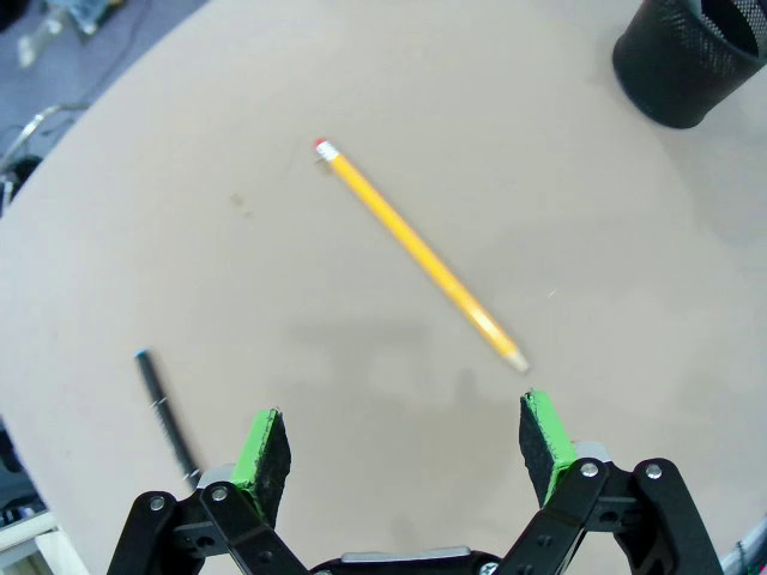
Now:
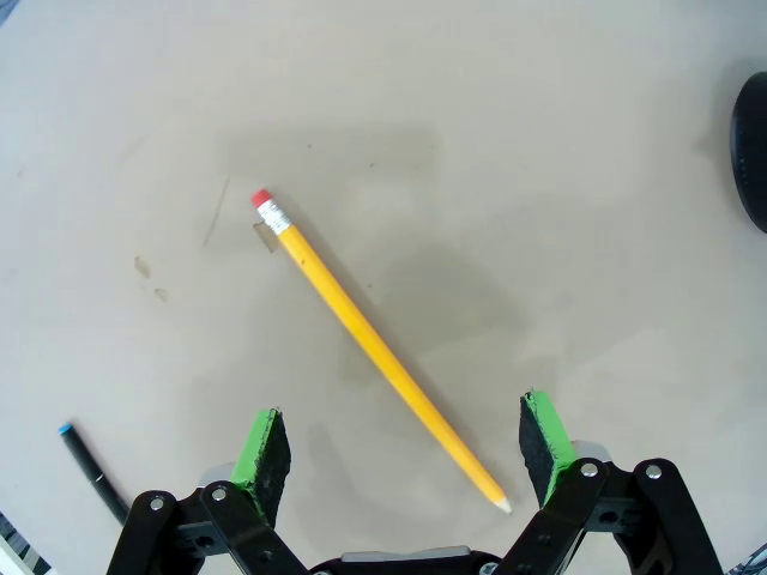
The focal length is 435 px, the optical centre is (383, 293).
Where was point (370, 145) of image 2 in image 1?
[384, 108]
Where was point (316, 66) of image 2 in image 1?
[349, 72]
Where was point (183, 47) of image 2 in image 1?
[268, 70]
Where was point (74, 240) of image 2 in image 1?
[182, 190]
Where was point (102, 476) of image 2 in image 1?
[165, 399]
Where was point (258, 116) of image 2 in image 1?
[316, 101]
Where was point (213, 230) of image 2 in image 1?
[288, 168]
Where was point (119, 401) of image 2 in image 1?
[197, 314]
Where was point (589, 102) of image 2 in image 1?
[509, 69]
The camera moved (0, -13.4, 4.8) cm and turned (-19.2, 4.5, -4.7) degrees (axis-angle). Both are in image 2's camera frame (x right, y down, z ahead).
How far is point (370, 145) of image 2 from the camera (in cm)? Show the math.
In image 1: (384, 108)
Lens distortion: too large to triangulate
Depth by eye ≈ 14.8 cm
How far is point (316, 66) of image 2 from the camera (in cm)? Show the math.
In image 1: (349, 72)
Lens distortion: too large to triangulate
Depth by eye ≈ 14.0 cm
